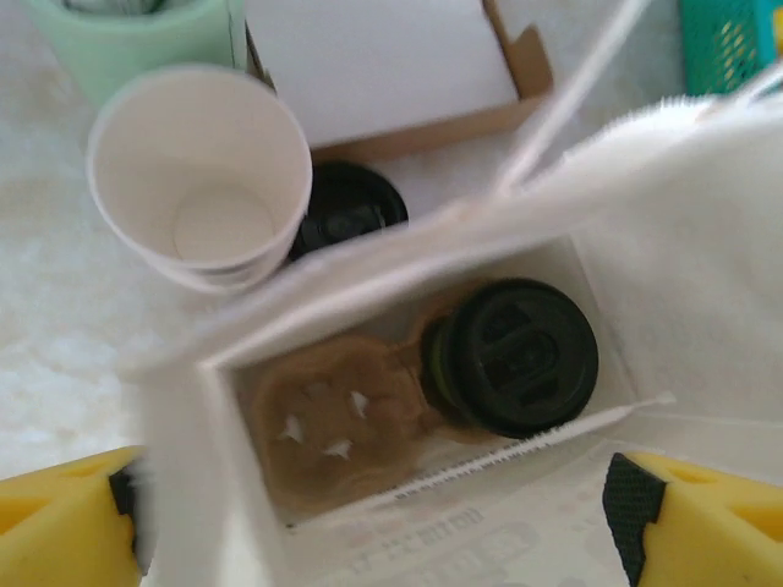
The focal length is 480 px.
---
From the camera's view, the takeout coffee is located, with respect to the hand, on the right.
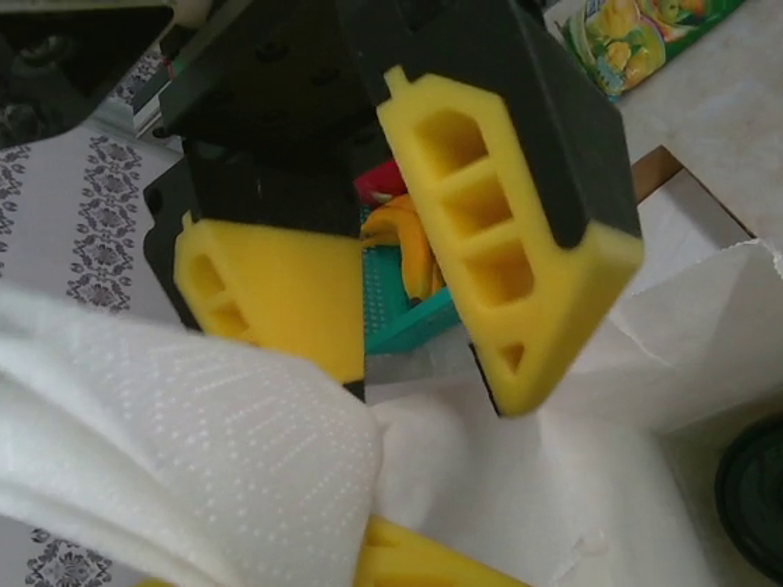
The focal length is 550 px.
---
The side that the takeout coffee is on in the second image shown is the right.
